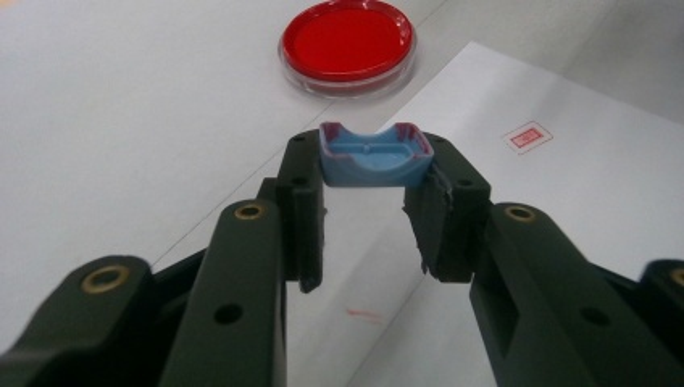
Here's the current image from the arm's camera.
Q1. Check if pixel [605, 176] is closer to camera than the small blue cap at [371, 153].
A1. No.

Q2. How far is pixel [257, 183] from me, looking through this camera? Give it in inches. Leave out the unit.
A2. 7

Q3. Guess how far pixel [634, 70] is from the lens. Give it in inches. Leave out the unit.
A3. 7

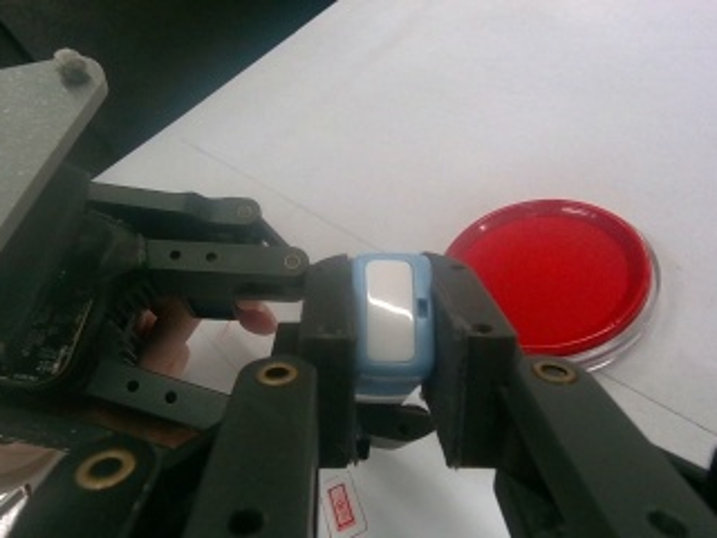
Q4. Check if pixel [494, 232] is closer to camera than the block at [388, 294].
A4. No.

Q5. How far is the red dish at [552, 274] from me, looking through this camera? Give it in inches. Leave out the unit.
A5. 7

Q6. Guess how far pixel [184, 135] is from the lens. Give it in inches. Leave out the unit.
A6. 17

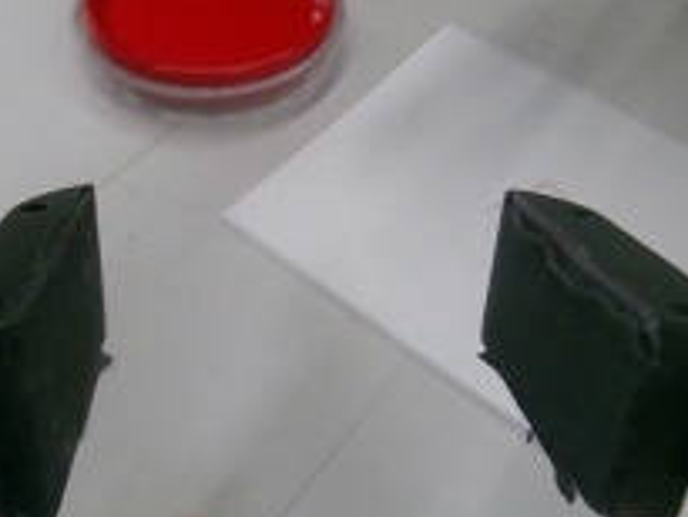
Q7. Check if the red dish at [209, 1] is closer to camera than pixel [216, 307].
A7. No.

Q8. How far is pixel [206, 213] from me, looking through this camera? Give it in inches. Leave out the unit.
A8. 7

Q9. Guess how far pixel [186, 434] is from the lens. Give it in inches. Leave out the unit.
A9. 6

